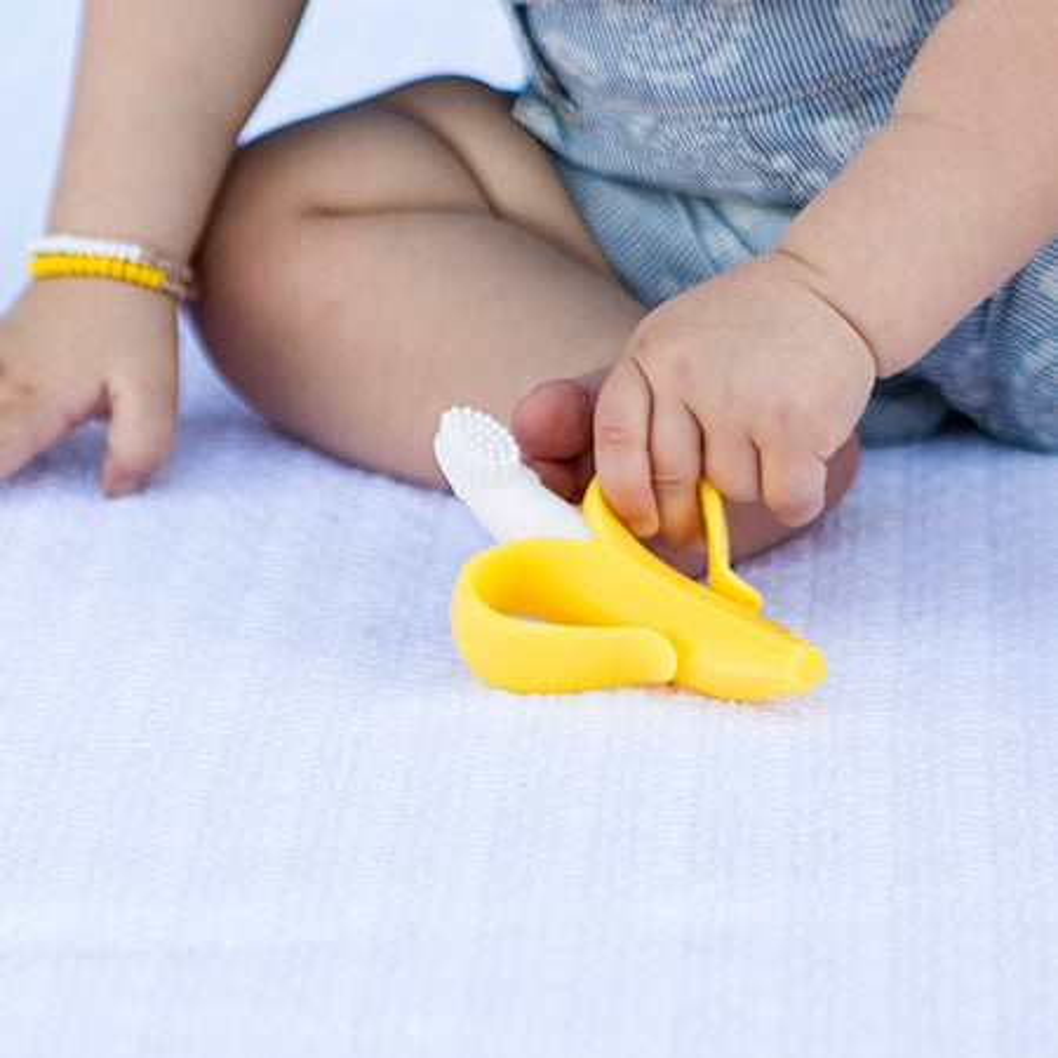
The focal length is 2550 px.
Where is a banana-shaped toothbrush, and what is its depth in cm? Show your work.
Location: (600, 591)
Endpoints: (436, 450), (807, 690)
Span in the image = √((807 - 436)² + (690 - 450)²) = 442 px
Actual span ≈ 9.7 cm
Depth = focal length · actual span / span in the image = 2550 · 9.7 / 442 = 56.0 cm
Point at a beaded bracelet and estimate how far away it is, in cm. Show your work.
Location: (109, 264)
Endpoints: (27, 248), (193, 278)
Span in the image = √((193 - 27)² + (278 - 248)²) = 169 px
Actual span ≈ 4.6 cm
Depth = focal length · actual span / span in the image = 2550 · 4.6 / 169 = 69.4 cm
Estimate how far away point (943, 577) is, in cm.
62.0
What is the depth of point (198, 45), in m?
0.724
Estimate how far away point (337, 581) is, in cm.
63.0
